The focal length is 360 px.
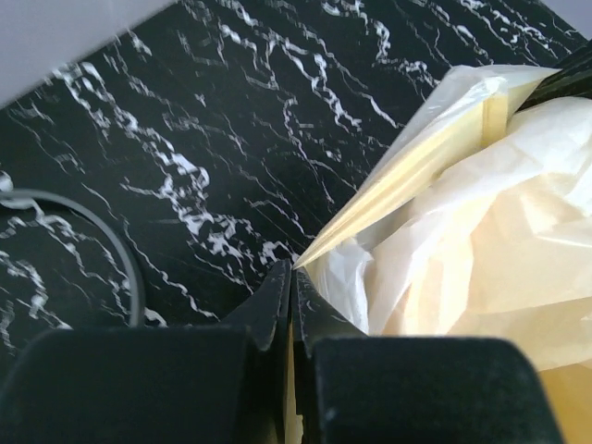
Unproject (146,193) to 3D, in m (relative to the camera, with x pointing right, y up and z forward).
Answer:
(-0.161, 0.034, 0.384)

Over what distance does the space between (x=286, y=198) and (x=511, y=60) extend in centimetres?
39.2

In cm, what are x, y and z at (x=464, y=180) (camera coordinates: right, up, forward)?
(7.3, 1.9, 15.7)

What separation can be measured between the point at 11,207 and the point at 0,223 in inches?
0.71

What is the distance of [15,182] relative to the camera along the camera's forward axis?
36.7 cm

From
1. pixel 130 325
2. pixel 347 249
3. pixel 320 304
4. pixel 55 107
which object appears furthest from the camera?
pixel 55 107

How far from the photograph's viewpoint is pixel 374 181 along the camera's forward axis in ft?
0.52

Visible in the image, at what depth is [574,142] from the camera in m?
0.16

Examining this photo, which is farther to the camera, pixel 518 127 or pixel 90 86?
pixel 90 86

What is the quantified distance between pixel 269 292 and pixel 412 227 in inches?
2.95

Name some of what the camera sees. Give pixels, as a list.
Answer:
- bag (482,251)

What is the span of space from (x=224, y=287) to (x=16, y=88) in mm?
313

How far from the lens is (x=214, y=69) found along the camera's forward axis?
43.6cm

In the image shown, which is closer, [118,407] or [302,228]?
[118,407]

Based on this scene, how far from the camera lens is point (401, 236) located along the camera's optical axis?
0.498 ft

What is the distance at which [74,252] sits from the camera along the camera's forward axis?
35.7 cm

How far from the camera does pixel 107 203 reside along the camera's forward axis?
37.5cm

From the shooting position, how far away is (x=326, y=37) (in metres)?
0.47
